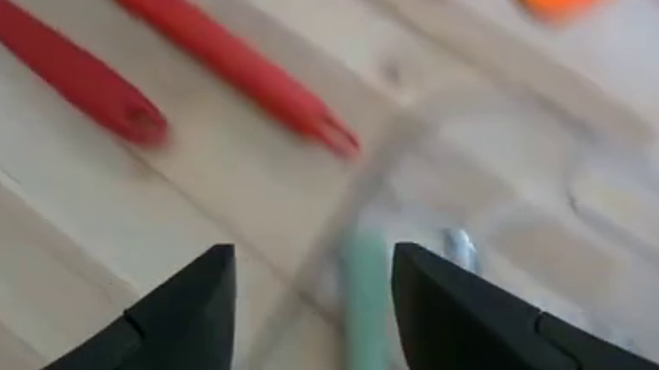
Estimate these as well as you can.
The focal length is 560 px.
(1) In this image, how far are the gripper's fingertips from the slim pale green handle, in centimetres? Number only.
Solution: 12.6
